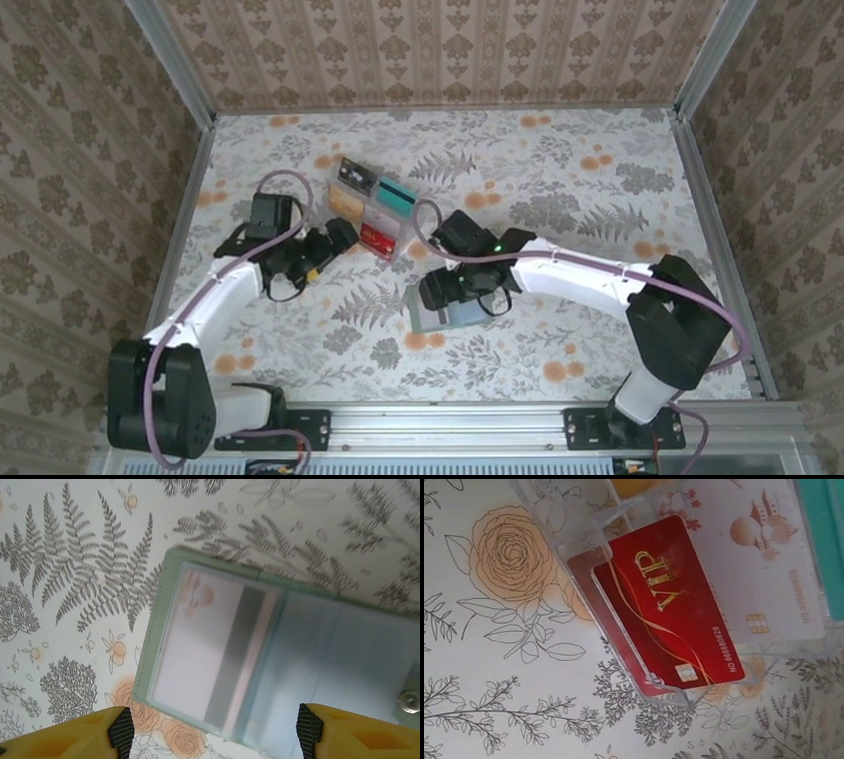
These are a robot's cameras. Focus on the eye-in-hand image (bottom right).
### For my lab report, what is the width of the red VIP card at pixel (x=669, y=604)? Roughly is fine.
44mm.

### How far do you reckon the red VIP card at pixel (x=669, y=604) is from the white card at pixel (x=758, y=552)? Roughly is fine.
41mm.

